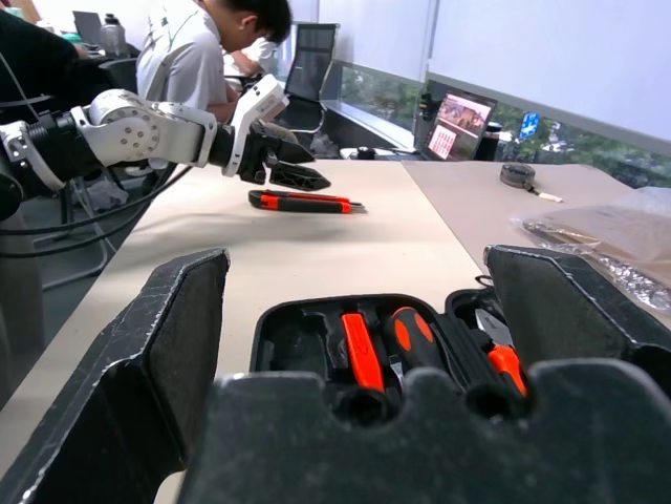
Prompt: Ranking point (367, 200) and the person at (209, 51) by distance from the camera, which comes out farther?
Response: The person at (209, 51) lies farther out.

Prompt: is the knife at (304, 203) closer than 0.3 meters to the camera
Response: no

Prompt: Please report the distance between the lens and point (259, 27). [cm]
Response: 111.3 centimeters or so.

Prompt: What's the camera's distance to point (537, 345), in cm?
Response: Roughly 8.0 centimeters from the viewpoint.

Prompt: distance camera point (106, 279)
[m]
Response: 0.388 meters or so.

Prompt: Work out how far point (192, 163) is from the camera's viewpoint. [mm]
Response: Roughly 429 millimeters from the viewpoint.

